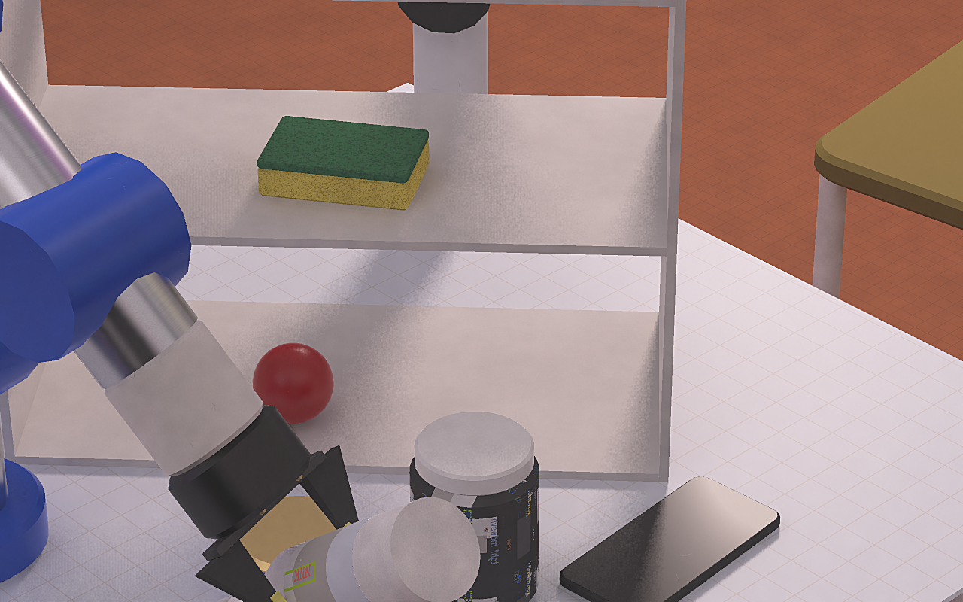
The camera depth at the phone located at [672, 545] is 188 centimeters.
Measured from the camera, the sponge located at [344, 162] is 190 centimeters away.
The jar located at [489, 495] lies at roughly 178 centimeters from the camera.
Judging by eye, the ball located at [294, 381] is 197 centimeters from the camera.
Of the two, the surface at [836, 567] and the surface at [840, 98], the farther is the surface at [840, 98].
Of the surface at [195, 305] and the surface at [667, 255], nearest the camera position is the surface at [667, 255].
Relative to the camera, the surface at [299, 426] is deeper than the surface at [327, 466] by 31 centimeters.
The segment joining the ball located at [294, 381] and the surface at [299, 426] has a length of 5 centimeters.
